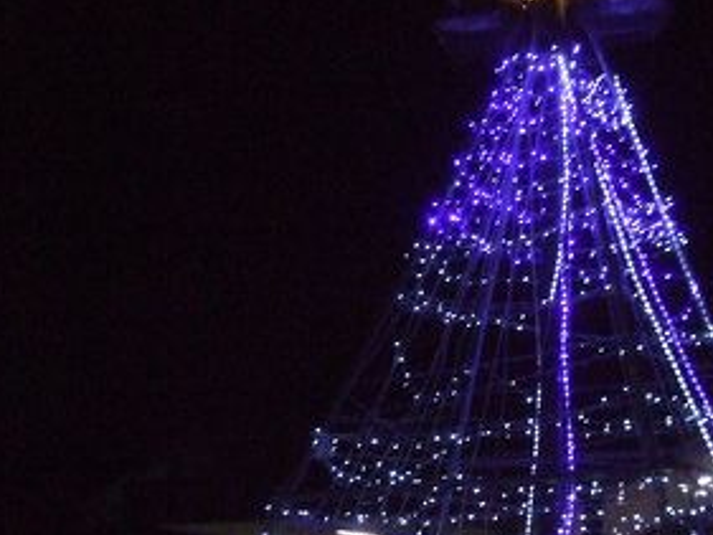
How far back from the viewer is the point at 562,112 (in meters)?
9.88

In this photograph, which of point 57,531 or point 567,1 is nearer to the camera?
point 567,1

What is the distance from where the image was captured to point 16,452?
24.7 m

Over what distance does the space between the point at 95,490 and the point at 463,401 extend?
10.1 metres

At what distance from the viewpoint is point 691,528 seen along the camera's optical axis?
980 cm

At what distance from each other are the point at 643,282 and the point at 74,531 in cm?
1046

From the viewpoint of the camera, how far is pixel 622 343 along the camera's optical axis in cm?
956

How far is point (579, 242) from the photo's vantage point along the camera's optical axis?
10019 millimetres

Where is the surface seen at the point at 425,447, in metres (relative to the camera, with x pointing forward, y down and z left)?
(10.48, 1.16, -0.44)

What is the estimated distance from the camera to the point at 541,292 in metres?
10.1

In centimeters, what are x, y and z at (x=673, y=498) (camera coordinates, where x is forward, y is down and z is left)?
(1169, 165, -227)

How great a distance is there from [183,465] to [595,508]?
27.0ft

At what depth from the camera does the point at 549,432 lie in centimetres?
986

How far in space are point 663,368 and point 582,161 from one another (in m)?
1.35

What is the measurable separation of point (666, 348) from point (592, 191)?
120cm

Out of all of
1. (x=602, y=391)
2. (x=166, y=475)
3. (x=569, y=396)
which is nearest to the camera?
(x=569, y=396)

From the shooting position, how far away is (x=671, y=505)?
1058cm

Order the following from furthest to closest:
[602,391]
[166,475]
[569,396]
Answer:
[166,475], [602,391], [569,396]

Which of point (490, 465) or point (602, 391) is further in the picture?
point (602, 391)

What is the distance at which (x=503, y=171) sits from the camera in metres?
10.0

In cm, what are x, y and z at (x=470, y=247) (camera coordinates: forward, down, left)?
(1015, -12, -71)

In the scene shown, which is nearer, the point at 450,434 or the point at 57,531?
the point at 450,434

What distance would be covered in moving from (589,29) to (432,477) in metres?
2.93
